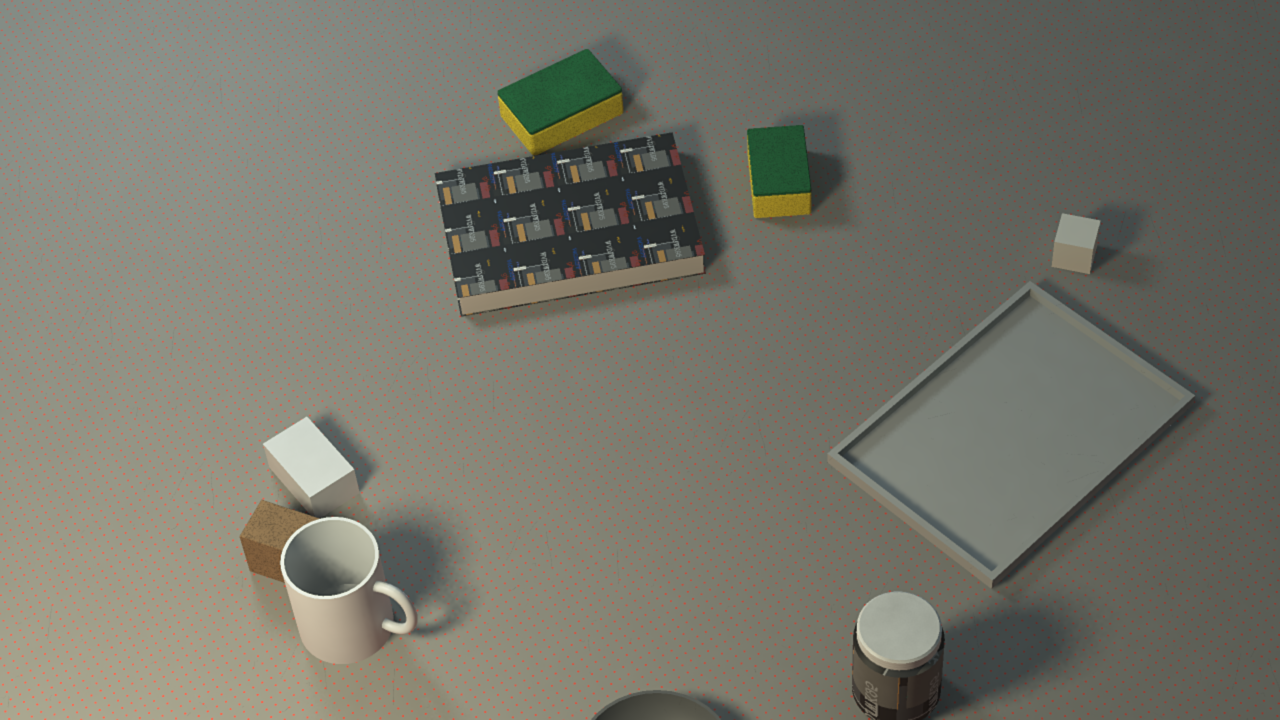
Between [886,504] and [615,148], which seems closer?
[886,504]

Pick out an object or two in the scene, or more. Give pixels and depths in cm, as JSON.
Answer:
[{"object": "jar", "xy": [897, 657], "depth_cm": 225.8}]

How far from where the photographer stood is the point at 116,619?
2.450 meters

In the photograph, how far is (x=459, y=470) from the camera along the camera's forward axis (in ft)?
8.315

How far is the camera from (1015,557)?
242.5 centimetres

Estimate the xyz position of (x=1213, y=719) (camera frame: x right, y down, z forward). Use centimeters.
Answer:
(50.2, 31.5, 232.8)

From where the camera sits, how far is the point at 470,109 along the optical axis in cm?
282.4

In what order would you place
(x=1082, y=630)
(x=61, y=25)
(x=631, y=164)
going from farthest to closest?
(x=61, y=25), (x=631, y=164), (x=1082, y=630)

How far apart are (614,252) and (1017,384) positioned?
42.1 cm

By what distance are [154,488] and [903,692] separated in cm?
75.3

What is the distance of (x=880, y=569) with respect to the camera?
2.441 m

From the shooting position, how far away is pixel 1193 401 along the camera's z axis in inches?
99.74

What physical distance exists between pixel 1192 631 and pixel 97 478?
3.405 feet

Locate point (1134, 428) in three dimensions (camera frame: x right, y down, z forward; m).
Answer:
(0.469, 0.065, 2.521)

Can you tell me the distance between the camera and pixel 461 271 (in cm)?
264.7

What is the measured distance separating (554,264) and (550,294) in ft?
0.100

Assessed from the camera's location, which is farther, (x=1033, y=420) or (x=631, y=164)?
(x=631, y=164)

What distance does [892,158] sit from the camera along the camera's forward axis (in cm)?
275.1
